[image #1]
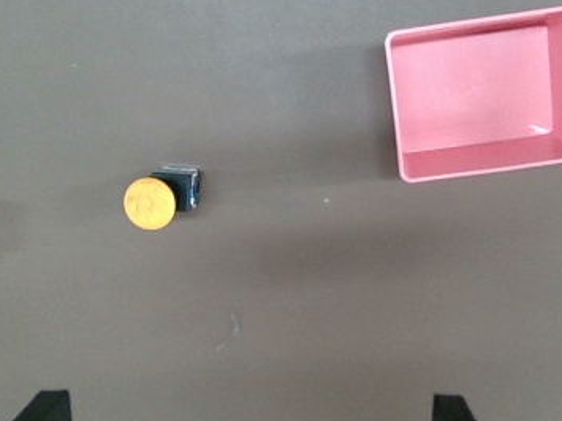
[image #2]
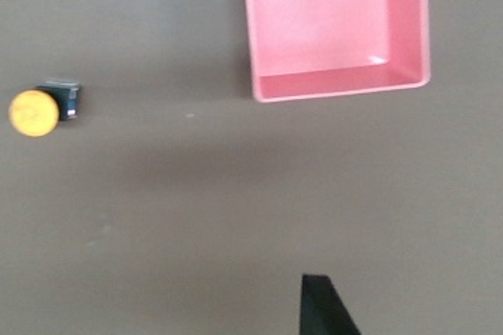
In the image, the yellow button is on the left.
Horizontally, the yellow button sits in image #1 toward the left.
